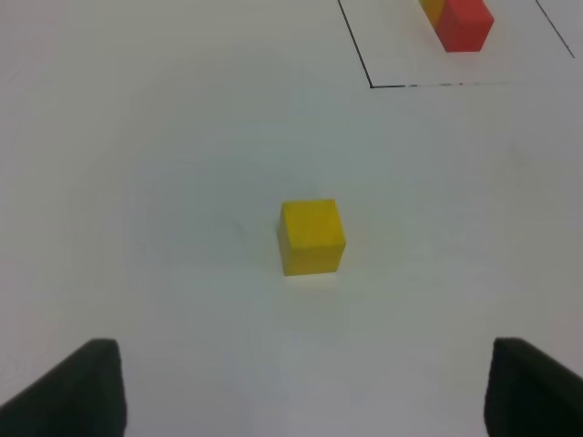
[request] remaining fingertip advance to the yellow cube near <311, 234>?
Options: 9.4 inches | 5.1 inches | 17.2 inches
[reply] 9.4 inches
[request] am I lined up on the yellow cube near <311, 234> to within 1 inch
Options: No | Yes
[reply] No
